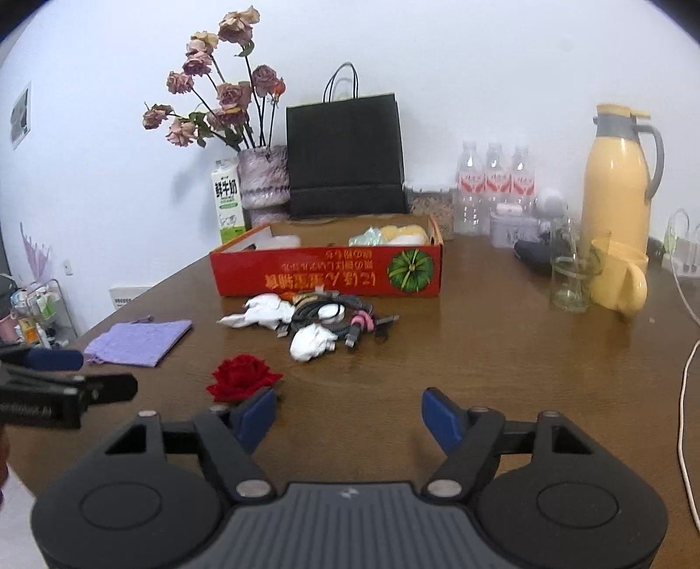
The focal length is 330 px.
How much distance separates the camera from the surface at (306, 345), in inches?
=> Approx. 11.9 in
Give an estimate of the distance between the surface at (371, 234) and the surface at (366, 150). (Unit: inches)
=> Approx. 9.4 in
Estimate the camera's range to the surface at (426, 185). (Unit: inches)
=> Approx. 24.6 in
